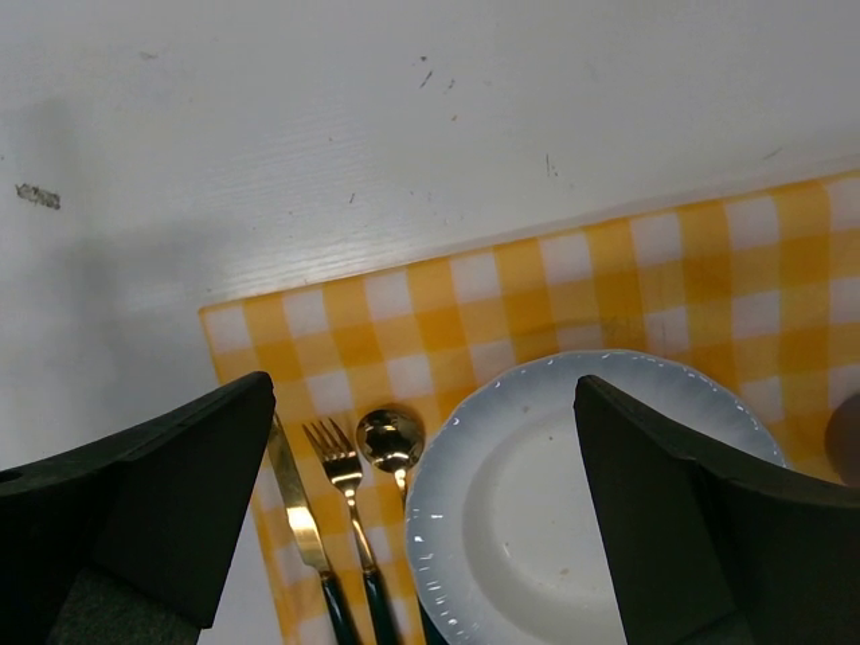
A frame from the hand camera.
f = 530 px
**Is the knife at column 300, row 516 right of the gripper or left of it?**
left

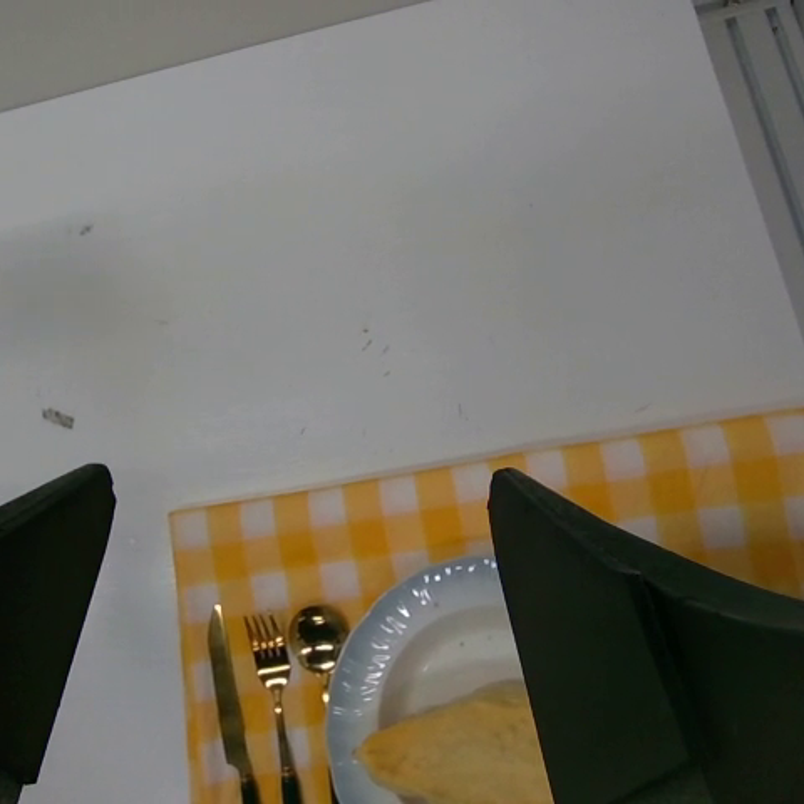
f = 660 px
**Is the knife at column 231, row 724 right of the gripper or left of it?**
left

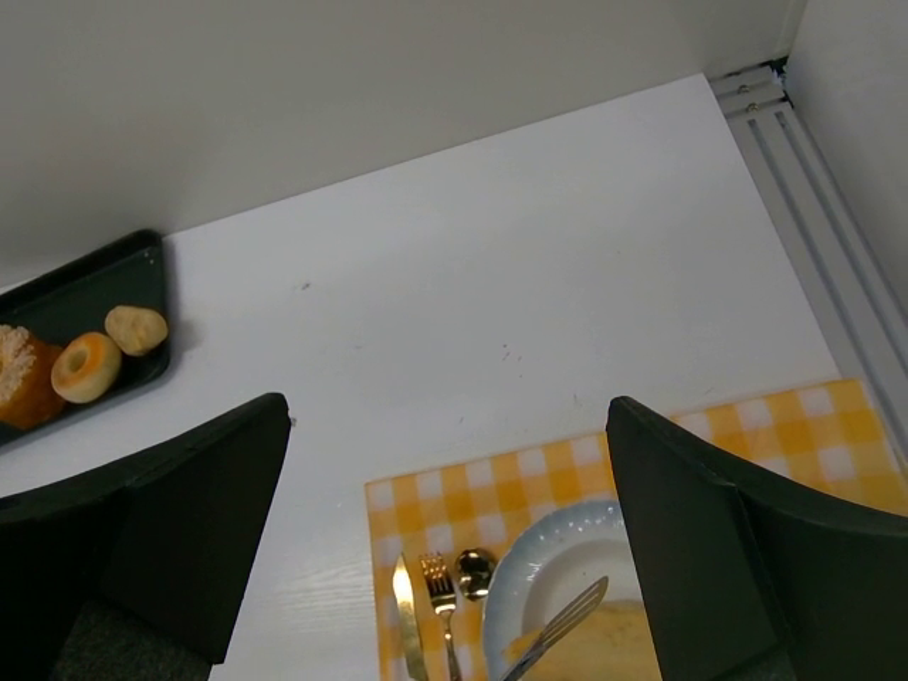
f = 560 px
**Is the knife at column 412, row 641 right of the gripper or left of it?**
left

